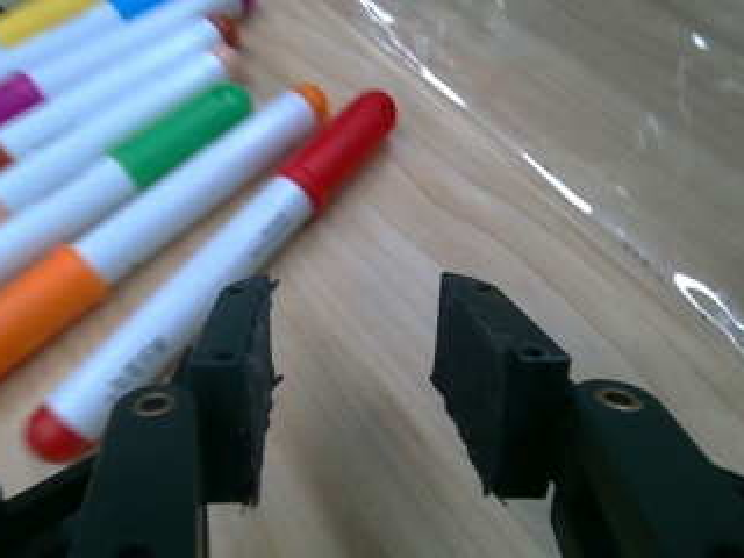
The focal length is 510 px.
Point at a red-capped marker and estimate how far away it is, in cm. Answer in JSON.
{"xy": [126, 363], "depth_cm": 11.8}
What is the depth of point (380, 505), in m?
0.113
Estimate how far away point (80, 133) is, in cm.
15.1
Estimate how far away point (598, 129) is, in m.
0.165
